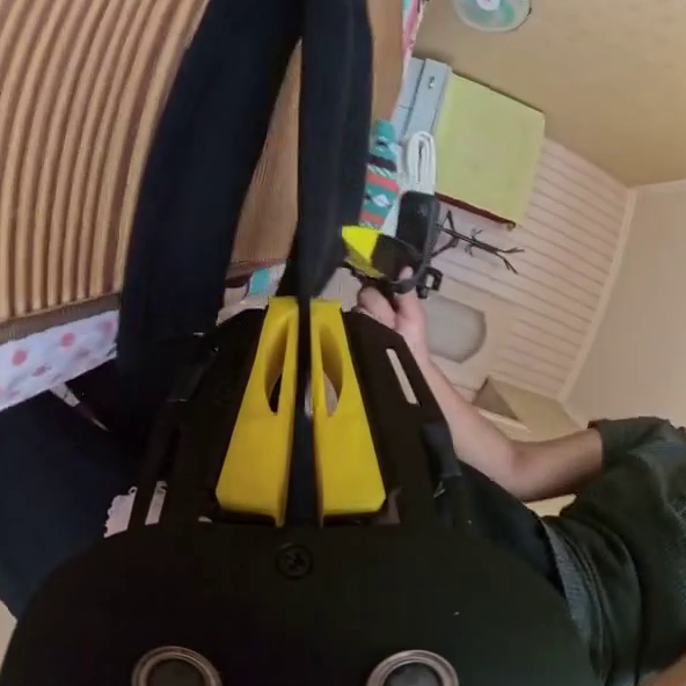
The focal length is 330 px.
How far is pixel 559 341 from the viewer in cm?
280.5

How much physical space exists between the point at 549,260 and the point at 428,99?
173.3cm

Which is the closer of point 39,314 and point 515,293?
point 39,314

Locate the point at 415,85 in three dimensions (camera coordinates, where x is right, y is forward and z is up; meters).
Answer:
(0.538, 1.753, 1.720)

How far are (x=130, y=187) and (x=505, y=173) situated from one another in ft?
8.524

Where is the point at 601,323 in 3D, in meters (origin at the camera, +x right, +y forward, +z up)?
(2.475, 2.573, 0.112)

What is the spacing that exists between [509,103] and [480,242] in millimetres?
1142

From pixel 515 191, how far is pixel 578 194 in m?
0.842

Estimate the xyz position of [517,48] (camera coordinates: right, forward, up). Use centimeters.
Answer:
(107.5, 123.7, 164.4)

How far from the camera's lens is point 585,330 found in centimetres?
275.0

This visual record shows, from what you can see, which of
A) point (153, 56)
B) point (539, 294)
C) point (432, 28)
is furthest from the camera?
point (539, 294)

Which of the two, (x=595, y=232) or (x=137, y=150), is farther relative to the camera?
(x=595, y=232)

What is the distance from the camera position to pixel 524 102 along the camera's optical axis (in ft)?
5.940

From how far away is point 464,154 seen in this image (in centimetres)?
202.3

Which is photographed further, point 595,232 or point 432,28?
point 595,232

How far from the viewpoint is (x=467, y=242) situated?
2.530m

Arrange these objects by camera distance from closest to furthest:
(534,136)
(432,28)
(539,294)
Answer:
(432,28) < (534,136) < (539,294)

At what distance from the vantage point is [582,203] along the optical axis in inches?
91.10

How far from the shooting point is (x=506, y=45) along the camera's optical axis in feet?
4.121

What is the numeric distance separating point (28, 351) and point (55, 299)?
0.037 m

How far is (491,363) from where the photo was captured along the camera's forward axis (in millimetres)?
2938

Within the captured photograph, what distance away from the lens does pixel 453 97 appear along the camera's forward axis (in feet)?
6.022

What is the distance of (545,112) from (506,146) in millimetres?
466
